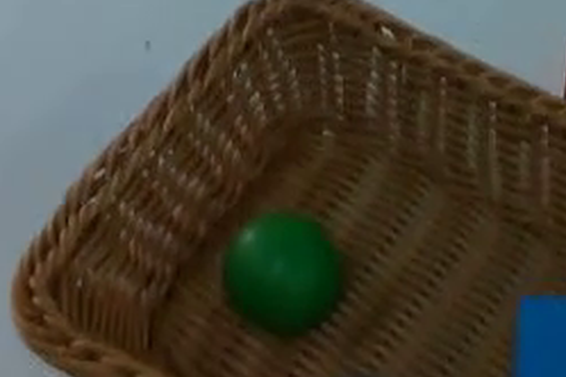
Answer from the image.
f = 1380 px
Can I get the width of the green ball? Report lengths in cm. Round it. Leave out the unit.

5

